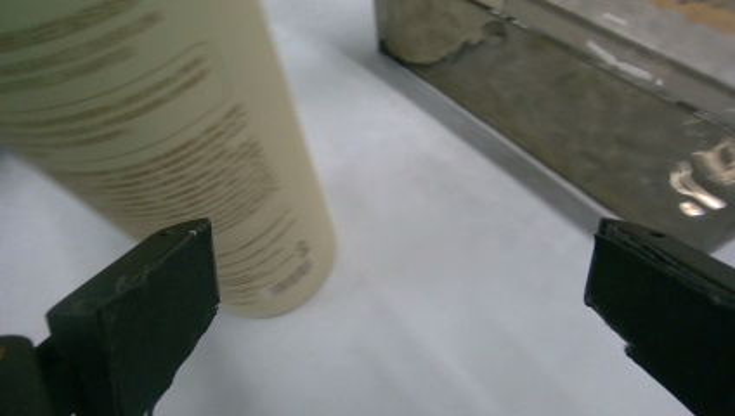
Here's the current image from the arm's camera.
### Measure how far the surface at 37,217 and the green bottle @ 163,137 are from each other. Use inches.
9.2 inches.

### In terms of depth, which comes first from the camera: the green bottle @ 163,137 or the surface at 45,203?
The green bottle @ 163,137.

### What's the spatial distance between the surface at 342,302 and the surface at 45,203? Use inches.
8.5 inches.

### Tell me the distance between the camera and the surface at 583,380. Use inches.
6.7 inches.

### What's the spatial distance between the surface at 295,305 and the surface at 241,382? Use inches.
1.7 inches.

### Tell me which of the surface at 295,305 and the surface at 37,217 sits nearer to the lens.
The surface at 295,305.

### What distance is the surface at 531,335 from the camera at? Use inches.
7.2 inches.

